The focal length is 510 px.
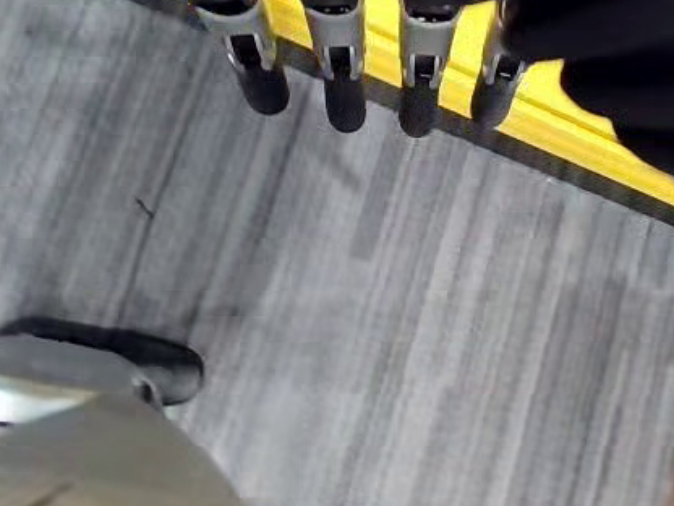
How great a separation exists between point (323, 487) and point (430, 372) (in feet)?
0.591

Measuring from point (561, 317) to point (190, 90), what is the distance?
1.739 feet

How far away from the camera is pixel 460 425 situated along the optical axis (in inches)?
24.73

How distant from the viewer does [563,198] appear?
2.100ft

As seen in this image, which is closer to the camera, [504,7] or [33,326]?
[504,7]

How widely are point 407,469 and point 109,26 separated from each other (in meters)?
0.593

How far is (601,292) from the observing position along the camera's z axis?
653 mm

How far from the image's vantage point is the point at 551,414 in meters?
0.647

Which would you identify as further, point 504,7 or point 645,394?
point 645,394

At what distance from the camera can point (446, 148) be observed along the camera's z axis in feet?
2.012

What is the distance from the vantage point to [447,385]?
24.50 inches

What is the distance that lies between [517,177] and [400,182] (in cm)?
15.8

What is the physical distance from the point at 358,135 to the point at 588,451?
51.8 cm

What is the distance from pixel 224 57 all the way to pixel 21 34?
189mm

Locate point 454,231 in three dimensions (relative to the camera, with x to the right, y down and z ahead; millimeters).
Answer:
(147, -28, 620)

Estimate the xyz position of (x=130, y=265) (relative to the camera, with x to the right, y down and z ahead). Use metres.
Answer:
(-0.213, 0.012, 0.566)

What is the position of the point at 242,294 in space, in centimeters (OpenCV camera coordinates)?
(-10.4, 4.5, 58.3)

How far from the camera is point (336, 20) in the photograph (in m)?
0.137

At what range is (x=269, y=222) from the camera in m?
0.585

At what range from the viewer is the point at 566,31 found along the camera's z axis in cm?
6.8
